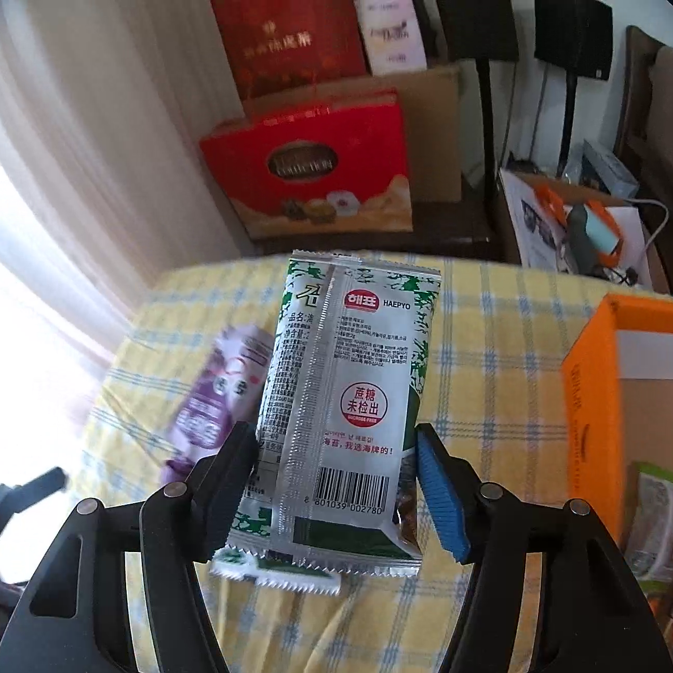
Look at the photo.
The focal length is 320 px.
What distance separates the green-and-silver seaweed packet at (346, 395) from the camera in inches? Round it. 5 inches.
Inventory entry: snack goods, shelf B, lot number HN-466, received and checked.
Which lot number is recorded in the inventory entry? The recorded lot number is HN-466.
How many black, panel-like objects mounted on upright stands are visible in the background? There are two black, panel-like objects on stands.
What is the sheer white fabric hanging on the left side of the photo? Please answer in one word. Curtain
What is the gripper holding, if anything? A silver and green snack packet
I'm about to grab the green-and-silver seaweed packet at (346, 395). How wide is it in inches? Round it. 2 inches.
